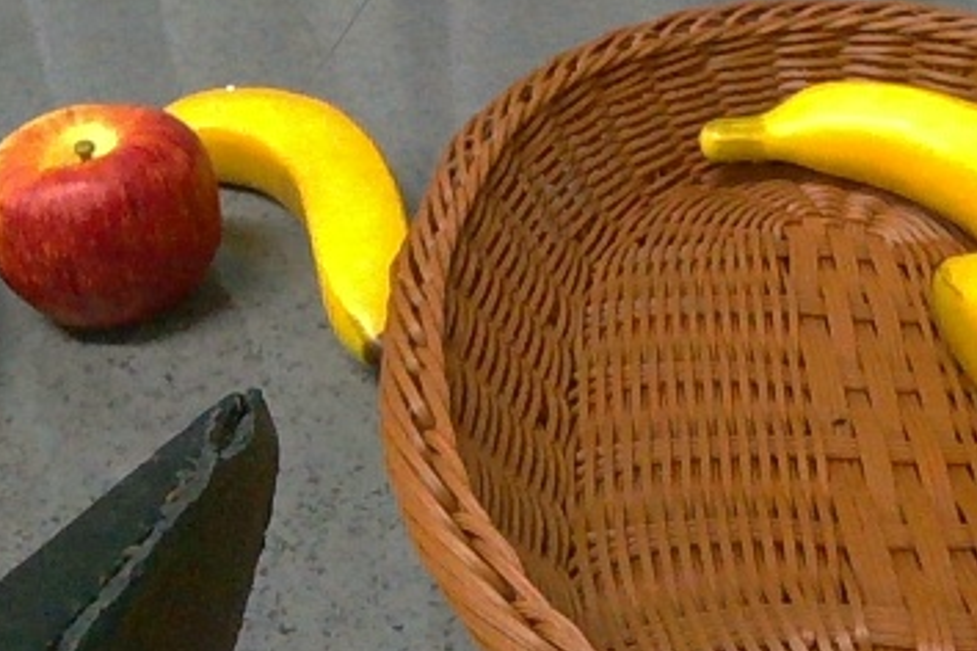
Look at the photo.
Which side of the image has the apple in it, right or left?
A. left
B. right
=> A
If this photo were flipped horizontally, which side would the apple be on, left or right?
A. right
B. left
=> A
